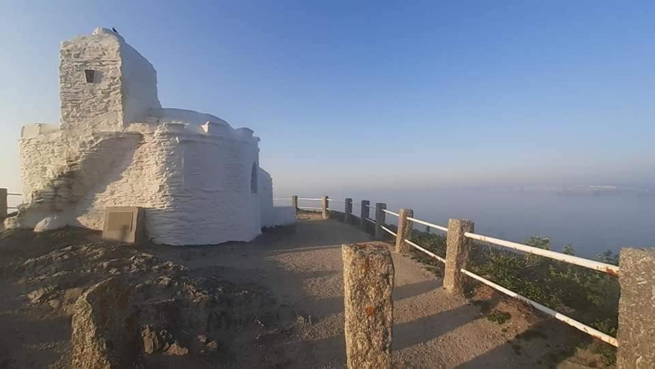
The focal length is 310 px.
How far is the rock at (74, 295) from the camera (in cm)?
501.2
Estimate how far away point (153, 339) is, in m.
3.771
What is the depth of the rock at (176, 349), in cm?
373.0
